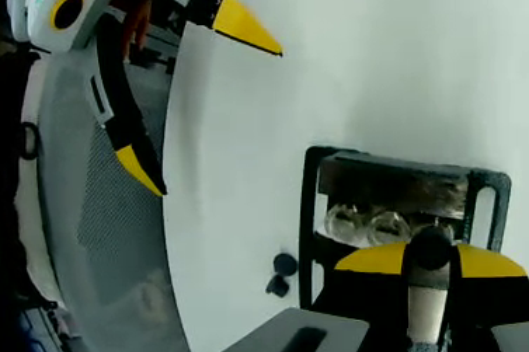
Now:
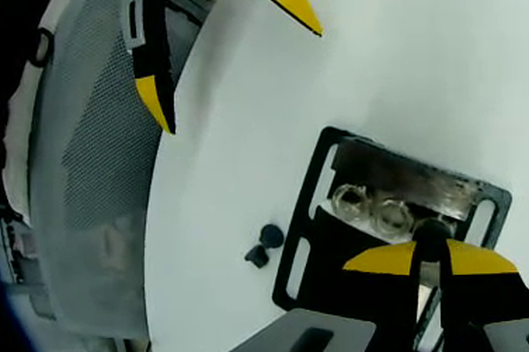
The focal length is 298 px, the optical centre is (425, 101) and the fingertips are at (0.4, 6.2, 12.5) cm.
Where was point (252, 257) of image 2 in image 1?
[273, 288]
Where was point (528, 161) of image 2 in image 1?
[520, 140]
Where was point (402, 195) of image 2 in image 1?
[394, 206]
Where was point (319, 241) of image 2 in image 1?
[329, 263]
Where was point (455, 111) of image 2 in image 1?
[434, 102]
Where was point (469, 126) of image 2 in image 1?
[453, 115]
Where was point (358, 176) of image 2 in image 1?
[348, 195]
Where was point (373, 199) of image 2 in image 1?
[367, 214]
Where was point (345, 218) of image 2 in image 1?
[342, 238]
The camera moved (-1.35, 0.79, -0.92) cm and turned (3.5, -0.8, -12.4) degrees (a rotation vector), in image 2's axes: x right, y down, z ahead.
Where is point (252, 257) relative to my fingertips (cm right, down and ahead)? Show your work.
In image 1: (273, 288)
Lens distortion: too large to triangulate
Depth by eye ≈ 17.2 cm
Right of the camera ≈ -12.9 cm
Down from the camera ≈ 11.6 cm
From the fingertips = (right, down, depth) - fingertips = (-12.9, 11.6, 17.2) - (0.4, 6.2, 12.5) = (-13.3, 5.4, 4.7) cm
Between the fingers? no
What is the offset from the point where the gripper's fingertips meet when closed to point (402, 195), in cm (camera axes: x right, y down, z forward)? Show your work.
In image 1: (394, 206)
Lens distortion: small
Without the rotation = (394, 206) rotated by (-3.5, 0.8, 12.4) degrees = (373, 218)
Shift in x = 373 - 402 = -29 px
Pixels from centre = 373 - 425 = -52 px
Depth = (focal length × move right - pixels from centre × move ahead) / shift = (298 × (-1.35) - (-52) × (-0.92)) / (-29) = (-402.3 - 47.84) / (-29) = -450.14 / (-29) = 15.5 cm
Right of the camera ≈ -1.3 cm
Down from the camera ≈ 5.1 cm
From the fingertips = (right, down, depth) - fingertips = (-1.3, 5.1, 15.5) - (0.4, 6.2, 12.5) = (-1.7, -1.1, 3.0) cm
Between the fingers? no
